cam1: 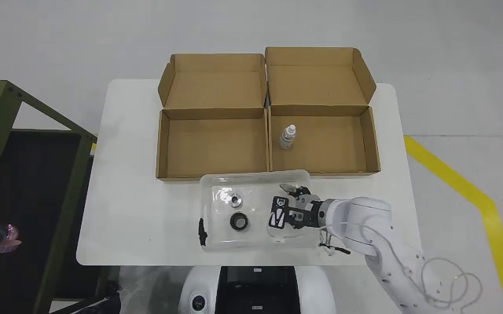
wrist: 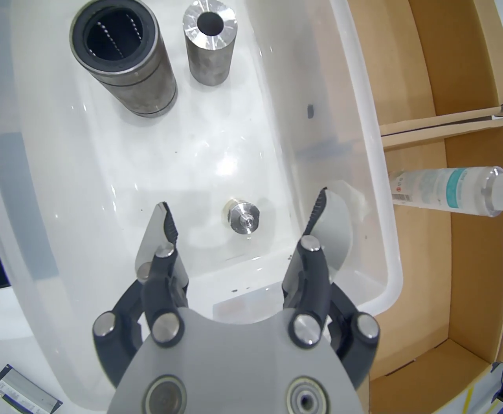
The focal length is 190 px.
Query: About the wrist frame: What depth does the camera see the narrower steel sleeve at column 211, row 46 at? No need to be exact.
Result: I'd say 13 centimetres.
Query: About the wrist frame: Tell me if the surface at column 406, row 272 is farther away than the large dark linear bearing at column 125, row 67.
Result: yes
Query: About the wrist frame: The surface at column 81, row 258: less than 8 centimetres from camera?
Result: no
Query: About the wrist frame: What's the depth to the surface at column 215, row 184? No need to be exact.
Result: About 19 centimetres from the camera.
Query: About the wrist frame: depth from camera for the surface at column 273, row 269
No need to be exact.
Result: About 20 centimetres from the camera.
